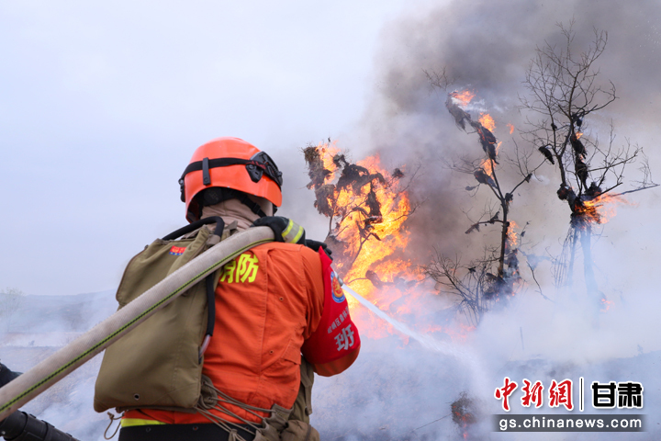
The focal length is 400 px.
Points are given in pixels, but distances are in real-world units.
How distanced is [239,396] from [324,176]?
36.9 ft

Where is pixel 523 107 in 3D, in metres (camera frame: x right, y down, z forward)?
(5.40, -3.14, 11.29)

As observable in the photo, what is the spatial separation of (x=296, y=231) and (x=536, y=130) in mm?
10560

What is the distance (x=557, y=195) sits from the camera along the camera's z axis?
10.5 meters

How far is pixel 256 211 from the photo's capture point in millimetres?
2643

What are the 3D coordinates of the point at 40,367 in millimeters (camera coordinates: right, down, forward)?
(-990, 503, 1381)

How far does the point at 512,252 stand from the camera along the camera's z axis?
1087 centimetres

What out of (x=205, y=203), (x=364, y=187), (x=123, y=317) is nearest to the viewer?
(x=123, y=317)

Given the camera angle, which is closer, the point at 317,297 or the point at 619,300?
the point at 317,297

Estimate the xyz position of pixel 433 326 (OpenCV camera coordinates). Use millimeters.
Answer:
(2691, 2763, 10531)

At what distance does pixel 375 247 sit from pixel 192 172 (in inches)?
395

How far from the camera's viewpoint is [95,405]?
1926mm

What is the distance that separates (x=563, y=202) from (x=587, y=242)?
211 centimetres

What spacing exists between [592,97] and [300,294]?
11026 millimetres

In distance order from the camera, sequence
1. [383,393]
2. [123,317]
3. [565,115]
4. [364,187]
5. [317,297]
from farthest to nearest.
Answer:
[364,187] → [565,115] → [383,393] → [317,297] → [123,317]

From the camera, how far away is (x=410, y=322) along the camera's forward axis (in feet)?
35.5

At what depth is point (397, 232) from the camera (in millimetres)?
12539

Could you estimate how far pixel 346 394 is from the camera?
818 centimetres

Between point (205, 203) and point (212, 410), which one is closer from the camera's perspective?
point (212, 410)

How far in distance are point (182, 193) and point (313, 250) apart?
1.06 m

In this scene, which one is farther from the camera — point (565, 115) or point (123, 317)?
point (565, 115)

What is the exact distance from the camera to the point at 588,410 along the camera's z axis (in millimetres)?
5992

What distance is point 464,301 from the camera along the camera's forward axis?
10.6 meters
